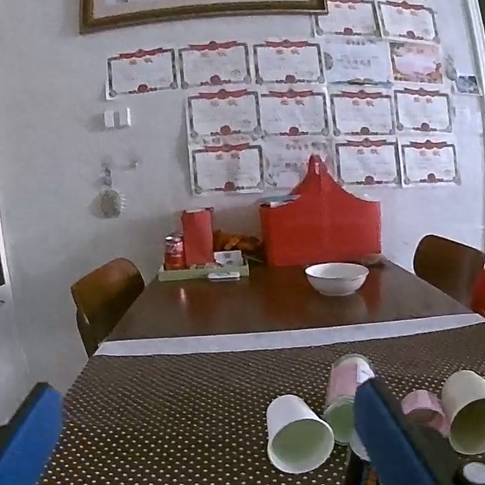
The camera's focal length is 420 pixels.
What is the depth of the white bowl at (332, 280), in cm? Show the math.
True span ≈ 15.0 cm
Edge pixels: (308, 279), (365, 279)
Span in pixels = 365 - 308 = 57 px
Depth = focal length · true span / span in pixels = 420 · 15.0 / 57 = 110.5 cm
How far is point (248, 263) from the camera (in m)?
1.493
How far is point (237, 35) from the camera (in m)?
1.433
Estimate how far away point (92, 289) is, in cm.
114.1
